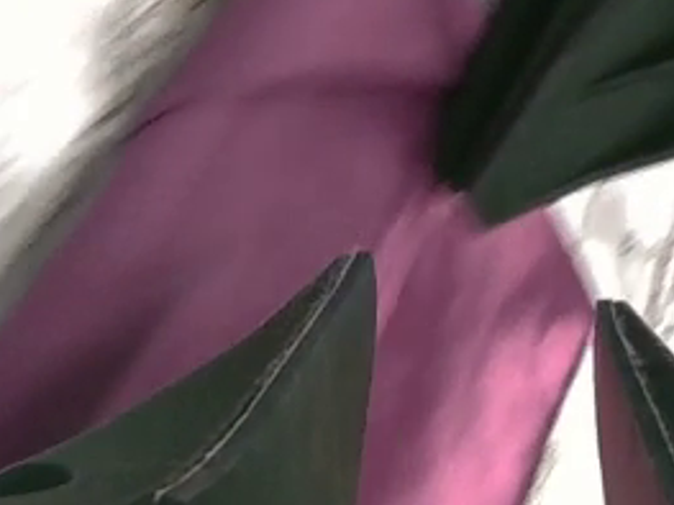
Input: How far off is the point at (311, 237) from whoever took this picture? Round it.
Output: Approx. 20 cm
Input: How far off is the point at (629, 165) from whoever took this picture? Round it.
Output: Approx. 22 cm
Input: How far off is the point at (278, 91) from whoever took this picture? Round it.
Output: Approx. 18 cm
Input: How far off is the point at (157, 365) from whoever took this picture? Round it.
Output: Approx. 17 cm
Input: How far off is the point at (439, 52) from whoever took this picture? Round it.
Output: Approx. 22 cm
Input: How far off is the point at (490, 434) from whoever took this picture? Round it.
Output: Approx. 26 cm
